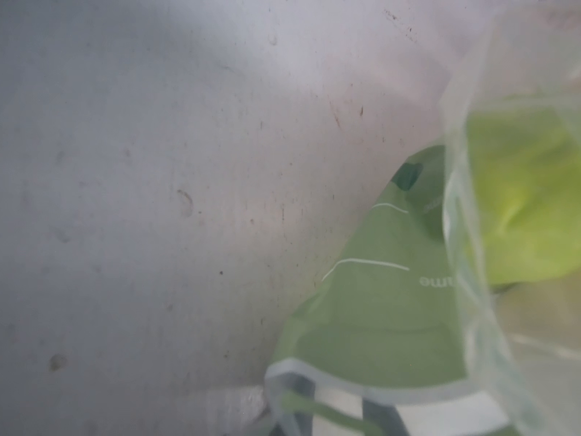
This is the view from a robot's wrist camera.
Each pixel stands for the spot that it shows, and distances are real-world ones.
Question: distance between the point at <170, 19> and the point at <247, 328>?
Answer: Looks like 11 cm.

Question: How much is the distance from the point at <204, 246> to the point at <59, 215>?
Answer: Looks like 4 cm.

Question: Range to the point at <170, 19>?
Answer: Depth: 10 cm.

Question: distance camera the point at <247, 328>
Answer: 9 cm, roughly.

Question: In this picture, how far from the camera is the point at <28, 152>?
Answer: That's 7 cm.

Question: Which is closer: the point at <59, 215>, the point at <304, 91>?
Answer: That would be the point at <59, 215>.

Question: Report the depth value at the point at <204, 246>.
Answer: 9 cm, roughly.

